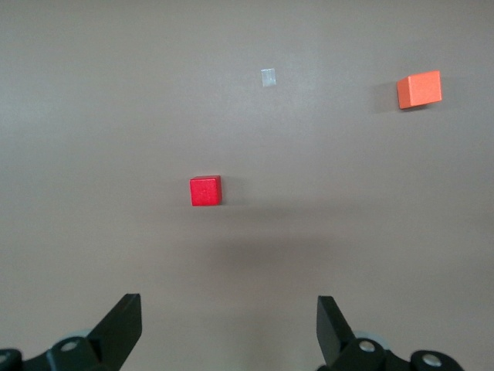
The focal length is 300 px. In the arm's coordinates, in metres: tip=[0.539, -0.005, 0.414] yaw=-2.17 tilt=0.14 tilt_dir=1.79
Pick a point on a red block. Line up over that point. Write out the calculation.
Red block: at (204, 187)
Going straight down, the gripper lands at: (264, 180)
Error right in the picture ≈ -0.105 m
Error up in the picture ≈ -0.005 m
Picture right, in the arm's axes = (cos(yaw), sin(yaw)) = (cos(-2.17), sin(-2.17)) = (-0.564, -0.826)
Picture up, in the arm's axes = (-sin(yaw), cos(yaw)) = (0.826, -0.564)
Move = error right * picture right + error up * picture up = -0.105 * (-0.564, -0.826) + (-0.005) * (0.826, -0.564) = (0.055, 0.090) m
Goal = tip + move = (0.539, -0.005) + (0.055, 0.090) = (0.594, 0.085) m
Distance to move = sqrt(0.055^2 + 0.090^2) = 0.105 m
Lined up before the move (within 0.02 m)? 0.105 >= 0.02, so no
